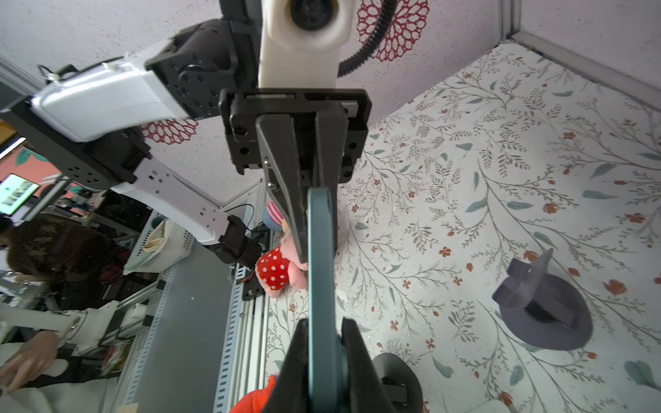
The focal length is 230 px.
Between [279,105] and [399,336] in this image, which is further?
[399,336]

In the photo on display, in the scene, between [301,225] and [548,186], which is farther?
[548,186]

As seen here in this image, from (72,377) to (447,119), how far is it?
52.55 inches

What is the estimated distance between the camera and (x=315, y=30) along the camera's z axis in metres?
0.10

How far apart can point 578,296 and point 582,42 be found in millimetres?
442

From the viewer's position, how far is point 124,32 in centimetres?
51.2

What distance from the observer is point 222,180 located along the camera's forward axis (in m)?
0.82

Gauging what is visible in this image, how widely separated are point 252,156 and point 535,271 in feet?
0.95

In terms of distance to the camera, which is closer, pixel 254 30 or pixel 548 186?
pixel 254 30

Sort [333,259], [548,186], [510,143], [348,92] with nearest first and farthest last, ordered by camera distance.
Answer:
[333,259]
[348,92]
[548,186]
[510,143]

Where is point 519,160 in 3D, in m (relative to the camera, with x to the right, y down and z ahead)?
(0.317, -0.061, 0.383)

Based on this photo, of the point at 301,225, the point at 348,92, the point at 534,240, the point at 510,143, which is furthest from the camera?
the point at 510,143

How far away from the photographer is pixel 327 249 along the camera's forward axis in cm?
6.9

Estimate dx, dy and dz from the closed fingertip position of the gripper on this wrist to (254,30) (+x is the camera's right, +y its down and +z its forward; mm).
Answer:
(-56, -173, 84)

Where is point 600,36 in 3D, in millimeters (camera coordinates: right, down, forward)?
(463, -260, 392)

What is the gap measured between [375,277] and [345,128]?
332mm

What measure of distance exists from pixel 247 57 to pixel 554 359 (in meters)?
0.43

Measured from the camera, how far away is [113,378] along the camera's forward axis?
2.326 ft

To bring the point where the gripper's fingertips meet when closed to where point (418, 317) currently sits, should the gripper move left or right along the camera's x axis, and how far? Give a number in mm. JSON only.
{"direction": "right", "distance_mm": 137}

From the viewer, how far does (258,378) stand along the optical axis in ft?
1.44

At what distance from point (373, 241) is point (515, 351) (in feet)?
0.80

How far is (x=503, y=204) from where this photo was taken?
0.36 meters

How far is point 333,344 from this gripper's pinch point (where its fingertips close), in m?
0.04

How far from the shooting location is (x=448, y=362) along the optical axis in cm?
30.2

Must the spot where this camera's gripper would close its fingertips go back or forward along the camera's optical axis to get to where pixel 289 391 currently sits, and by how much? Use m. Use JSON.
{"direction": "back", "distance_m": 0.037}

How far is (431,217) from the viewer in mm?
416

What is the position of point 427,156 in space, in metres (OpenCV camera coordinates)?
(0.208, -0.087, 0.489)
